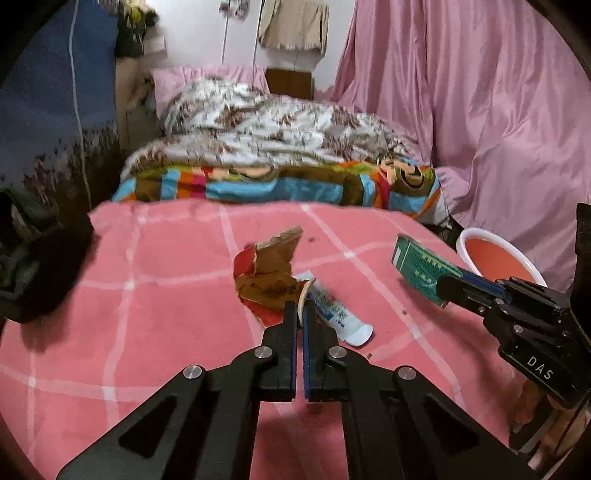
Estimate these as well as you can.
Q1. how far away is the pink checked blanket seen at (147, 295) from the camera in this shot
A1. Maybe 151 millimetres.

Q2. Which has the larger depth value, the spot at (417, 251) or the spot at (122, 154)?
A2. Farther: the spot at (122, 154)

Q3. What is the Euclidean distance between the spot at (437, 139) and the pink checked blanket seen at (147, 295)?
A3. 1372 millimetres

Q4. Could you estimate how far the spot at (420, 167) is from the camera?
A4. Looks like 793 millimetres.

